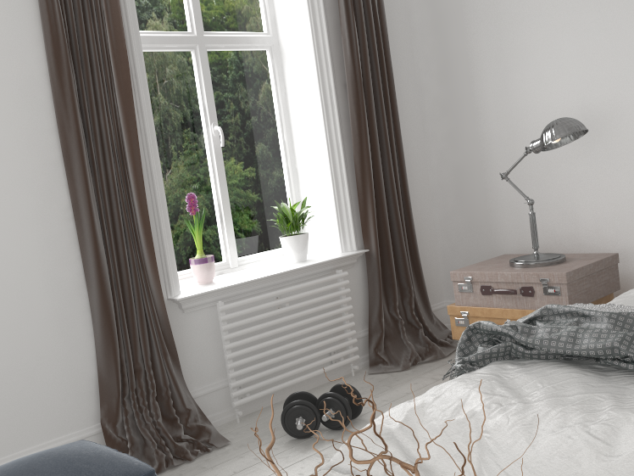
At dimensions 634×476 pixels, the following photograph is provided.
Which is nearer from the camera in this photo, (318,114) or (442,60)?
(318,114)

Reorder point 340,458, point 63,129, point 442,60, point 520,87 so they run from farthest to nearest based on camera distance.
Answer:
point 442,60 > point 520,87 > point 63,129 > point 340,458

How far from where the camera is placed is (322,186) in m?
4.38

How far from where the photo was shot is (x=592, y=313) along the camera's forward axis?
2.38 meters

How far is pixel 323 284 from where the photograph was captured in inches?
166

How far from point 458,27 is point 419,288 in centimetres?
157

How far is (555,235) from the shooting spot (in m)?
4.29

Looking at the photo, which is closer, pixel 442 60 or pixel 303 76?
pixel 303 76

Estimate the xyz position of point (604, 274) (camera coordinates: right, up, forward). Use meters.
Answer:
(1.40, -0.18, 3.75)

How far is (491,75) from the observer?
4.42 metres

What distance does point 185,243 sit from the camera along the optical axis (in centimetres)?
402

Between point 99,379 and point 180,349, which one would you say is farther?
point 180,349

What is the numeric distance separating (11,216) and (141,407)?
1.01m

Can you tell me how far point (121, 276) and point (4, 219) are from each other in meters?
0.56

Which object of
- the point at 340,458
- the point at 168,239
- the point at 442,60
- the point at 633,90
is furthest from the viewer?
the point at 442,60

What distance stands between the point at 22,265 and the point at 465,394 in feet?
6.26

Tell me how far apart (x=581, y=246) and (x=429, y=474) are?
2482 millimetres

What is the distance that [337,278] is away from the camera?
4.14 m

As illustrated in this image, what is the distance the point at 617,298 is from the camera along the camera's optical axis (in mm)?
3063

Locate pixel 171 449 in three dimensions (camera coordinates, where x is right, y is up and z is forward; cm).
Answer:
(-64, -92, 325)

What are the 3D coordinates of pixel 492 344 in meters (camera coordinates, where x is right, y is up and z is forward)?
(0.55, -0.34, 2.41)

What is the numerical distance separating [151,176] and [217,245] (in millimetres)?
795

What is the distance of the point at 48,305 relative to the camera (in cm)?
312
